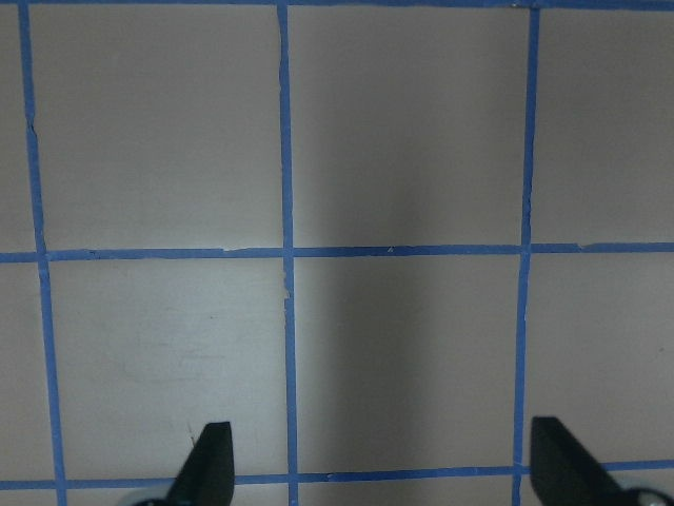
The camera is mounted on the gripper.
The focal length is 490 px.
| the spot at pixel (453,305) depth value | 51.1 cm. |
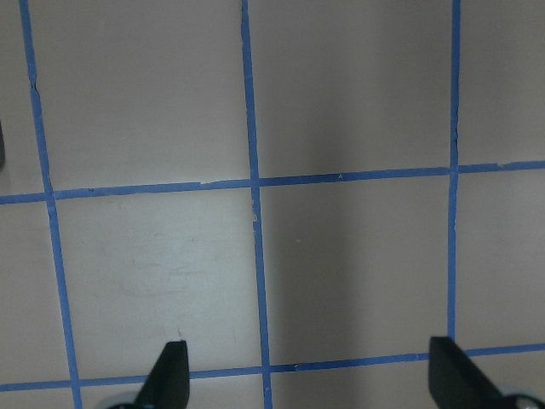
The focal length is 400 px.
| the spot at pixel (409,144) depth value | 46.8 cm. |
